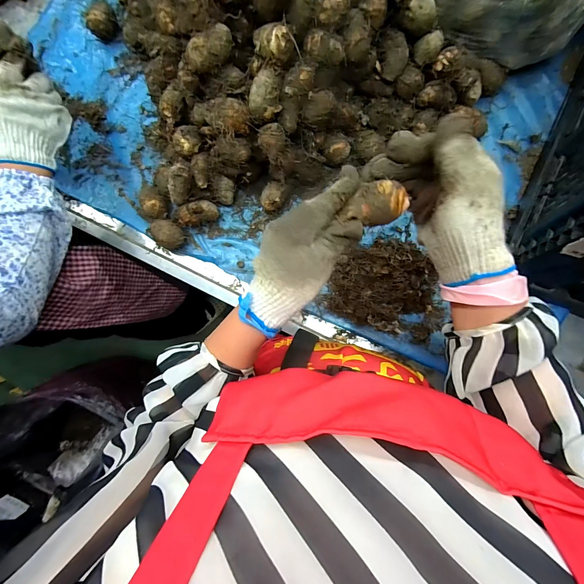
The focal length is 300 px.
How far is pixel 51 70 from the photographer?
0.56 m

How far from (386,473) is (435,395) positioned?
83 millimetres

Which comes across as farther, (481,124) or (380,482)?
(481,124)

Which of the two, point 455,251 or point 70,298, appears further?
point 70,298

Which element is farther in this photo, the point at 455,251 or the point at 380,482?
the point at 455,251

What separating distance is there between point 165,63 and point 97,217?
0.28 m

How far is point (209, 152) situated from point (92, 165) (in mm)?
252

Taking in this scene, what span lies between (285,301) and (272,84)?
11.52 inches

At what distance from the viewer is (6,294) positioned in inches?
14.28

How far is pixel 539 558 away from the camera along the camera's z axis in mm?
143

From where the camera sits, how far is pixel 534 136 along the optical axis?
1.585ft

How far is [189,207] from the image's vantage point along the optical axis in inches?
18.85

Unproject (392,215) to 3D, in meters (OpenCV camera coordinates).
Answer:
(0.091, -0.070, 0.272)

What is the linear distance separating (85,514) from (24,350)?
5.312ft

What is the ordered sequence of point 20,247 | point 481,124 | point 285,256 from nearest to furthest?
point 285,256 < point 20,247 < point 481,124

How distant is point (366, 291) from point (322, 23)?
1.184 feet

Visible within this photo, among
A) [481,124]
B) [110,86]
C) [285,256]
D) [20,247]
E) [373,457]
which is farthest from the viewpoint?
[110,86]

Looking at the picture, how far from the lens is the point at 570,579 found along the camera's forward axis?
0.444 ft

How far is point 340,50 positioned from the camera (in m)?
0.39

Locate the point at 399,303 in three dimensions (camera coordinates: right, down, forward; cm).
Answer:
(16.7, 1.7, 46.2)

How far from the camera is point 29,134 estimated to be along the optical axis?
1.313ft

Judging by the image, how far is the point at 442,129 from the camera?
24.3 centimetres

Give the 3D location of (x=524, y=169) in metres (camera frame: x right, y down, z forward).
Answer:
(0.373, -0.197, 0.479)
